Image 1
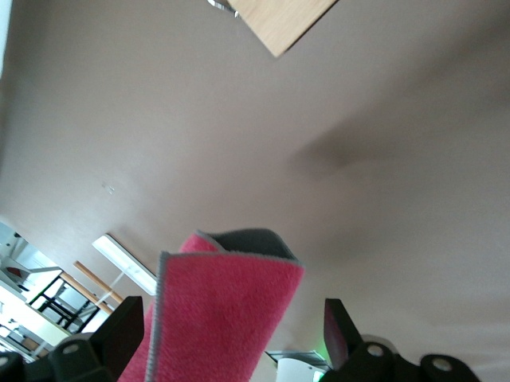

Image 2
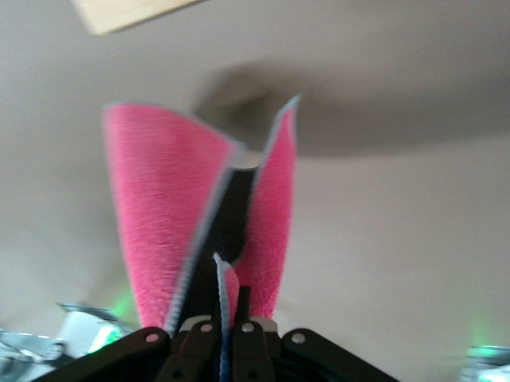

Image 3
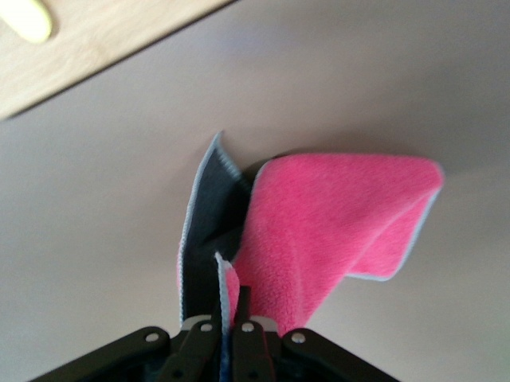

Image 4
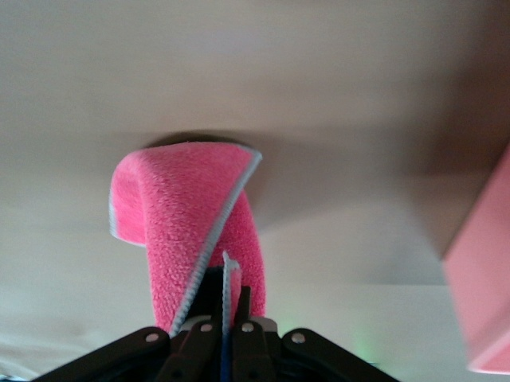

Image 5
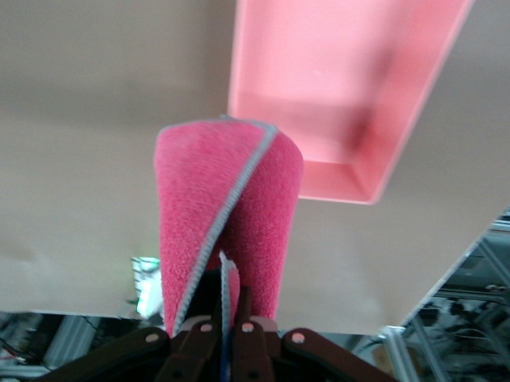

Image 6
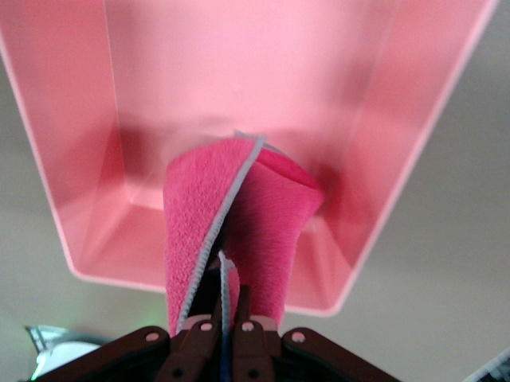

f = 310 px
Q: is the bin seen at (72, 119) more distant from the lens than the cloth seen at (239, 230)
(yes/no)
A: Yes.
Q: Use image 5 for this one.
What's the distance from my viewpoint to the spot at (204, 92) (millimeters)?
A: 476 millimetres.
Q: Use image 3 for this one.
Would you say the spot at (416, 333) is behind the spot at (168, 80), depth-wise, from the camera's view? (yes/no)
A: Yes.
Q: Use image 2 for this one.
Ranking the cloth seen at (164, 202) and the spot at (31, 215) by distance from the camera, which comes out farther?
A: The spot at (31, 215).
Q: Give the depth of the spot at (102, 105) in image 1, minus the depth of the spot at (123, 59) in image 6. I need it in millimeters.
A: 268 millimetres.
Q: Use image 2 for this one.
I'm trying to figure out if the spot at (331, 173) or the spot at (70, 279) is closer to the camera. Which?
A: The spot at (331, 173).
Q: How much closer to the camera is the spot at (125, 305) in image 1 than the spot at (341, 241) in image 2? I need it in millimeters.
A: 302 millimetres.
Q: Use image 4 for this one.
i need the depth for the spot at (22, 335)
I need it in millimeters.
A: 568 millimetres.
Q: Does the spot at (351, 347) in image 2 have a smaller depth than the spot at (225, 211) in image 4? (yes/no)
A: No.
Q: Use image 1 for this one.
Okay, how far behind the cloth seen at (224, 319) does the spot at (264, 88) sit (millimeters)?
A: 199 millimetres.
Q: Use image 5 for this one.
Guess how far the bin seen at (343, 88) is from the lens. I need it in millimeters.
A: 476 millimetres.
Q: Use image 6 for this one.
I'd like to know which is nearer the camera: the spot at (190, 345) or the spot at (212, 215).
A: The spot at (190, 345).
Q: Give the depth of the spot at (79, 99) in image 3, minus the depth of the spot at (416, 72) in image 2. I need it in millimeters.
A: -63 millimetres.
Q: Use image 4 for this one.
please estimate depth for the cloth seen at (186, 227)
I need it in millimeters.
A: 172 millimetres.
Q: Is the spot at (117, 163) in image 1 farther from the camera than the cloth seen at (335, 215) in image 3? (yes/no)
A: Yes.
